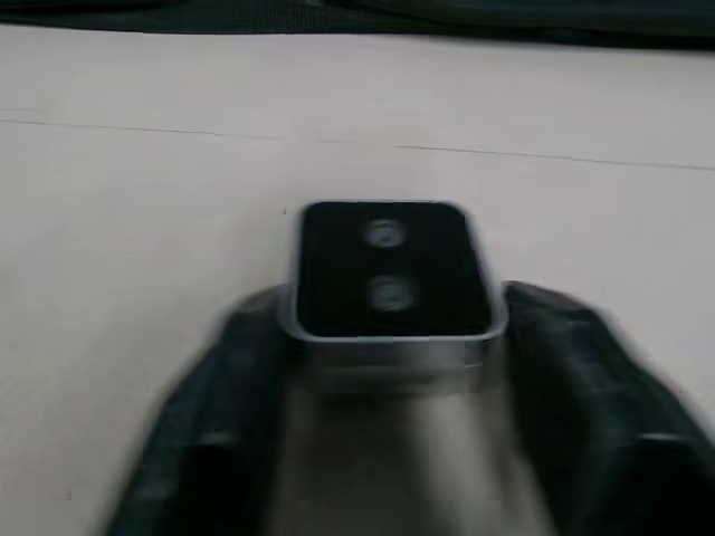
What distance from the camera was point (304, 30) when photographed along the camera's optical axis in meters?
0.249

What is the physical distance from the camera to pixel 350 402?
94mm

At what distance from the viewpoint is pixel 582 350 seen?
69mm

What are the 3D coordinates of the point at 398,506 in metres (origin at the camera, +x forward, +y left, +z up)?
(0.078, -0.008, -0.042)

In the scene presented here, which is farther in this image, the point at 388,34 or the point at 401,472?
the point at 388,34

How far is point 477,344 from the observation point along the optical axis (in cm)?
8.3

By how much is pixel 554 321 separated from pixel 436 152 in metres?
0.109

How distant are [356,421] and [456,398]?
22mm

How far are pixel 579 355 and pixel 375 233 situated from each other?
4.9 cm

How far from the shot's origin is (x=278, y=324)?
81 mm

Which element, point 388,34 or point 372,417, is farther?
point 388,34

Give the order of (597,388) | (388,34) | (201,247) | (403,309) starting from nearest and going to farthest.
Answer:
(597,388) → (403,309) → (201,247) → (388,34)

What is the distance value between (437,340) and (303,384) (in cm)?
2.8

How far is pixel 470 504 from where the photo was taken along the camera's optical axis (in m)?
0.079

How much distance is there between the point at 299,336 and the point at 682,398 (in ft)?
0.195

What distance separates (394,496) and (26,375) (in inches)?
3.16

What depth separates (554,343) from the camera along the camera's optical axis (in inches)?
2.81

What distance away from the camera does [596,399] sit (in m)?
0.062

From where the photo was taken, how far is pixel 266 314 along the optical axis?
8.2cm

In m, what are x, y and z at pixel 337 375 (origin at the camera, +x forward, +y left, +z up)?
(0.088, 0.002, -0.021)

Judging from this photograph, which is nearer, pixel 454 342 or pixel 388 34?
pixel 454 342

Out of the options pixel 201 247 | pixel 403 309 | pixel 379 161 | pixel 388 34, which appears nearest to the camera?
pixel 403 309

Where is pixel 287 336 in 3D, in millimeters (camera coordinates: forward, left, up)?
(81, 11, -12)
